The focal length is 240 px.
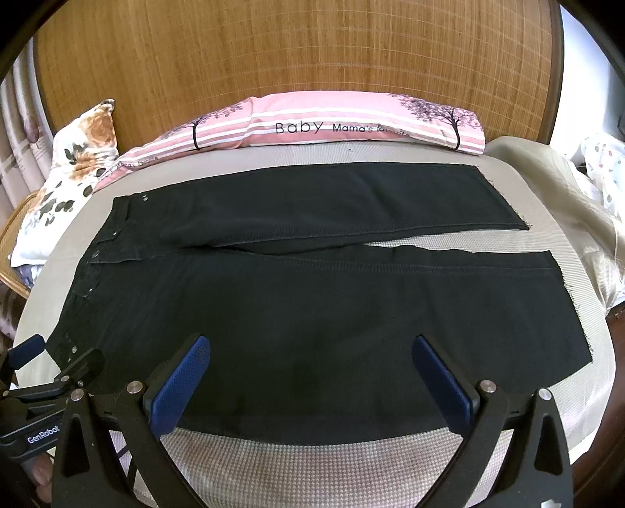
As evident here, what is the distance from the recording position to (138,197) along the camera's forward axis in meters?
0.378

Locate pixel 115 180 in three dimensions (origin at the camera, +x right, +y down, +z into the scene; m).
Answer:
(-0.561, -0.244, 0.488)

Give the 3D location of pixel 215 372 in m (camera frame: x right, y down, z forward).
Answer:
(-0.086, 0.096, 0.190)

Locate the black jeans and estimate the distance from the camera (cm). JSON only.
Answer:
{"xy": [313, 313], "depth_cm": 22.5}

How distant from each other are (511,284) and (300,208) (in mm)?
299

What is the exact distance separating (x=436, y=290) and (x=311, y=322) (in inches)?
5.29

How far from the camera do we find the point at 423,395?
166mm

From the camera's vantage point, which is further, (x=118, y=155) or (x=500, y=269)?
(x=118, y=155)

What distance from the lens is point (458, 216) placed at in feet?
0.991

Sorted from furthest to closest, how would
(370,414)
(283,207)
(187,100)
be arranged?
(187,100), (283,207), (370,414)

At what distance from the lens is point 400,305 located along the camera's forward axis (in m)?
0.223

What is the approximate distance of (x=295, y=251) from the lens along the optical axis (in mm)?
271

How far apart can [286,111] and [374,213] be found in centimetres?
29.5

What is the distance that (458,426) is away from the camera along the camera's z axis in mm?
58

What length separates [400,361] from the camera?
188 mm

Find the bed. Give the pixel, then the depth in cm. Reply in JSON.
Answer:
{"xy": [352, 457], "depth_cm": 14.0}

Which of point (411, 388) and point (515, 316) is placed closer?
point (411, 388)

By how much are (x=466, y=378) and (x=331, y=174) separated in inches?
14.26

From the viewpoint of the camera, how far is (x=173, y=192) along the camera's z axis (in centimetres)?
38.0
